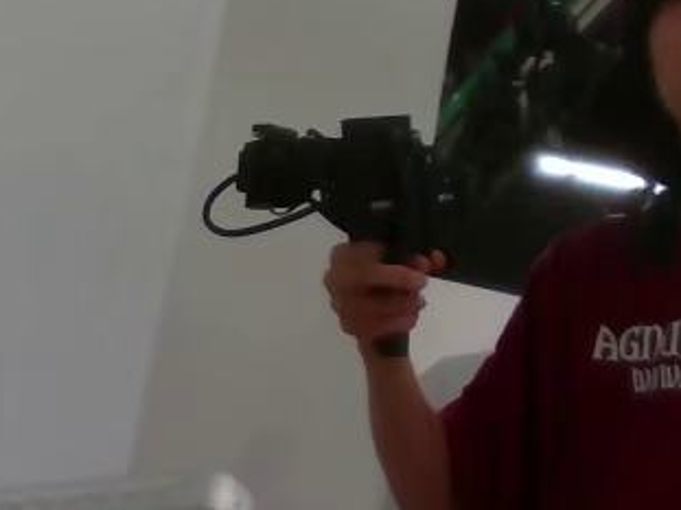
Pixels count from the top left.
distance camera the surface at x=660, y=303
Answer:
114.6 centimeters
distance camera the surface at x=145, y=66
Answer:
89.6 centimeters
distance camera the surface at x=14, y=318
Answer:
83.7 centimeters
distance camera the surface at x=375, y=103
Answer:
194.9 centimeters
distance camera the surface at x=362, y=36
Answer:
195.2 centimeters
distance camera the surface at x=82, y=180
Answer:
86.8 centimeters
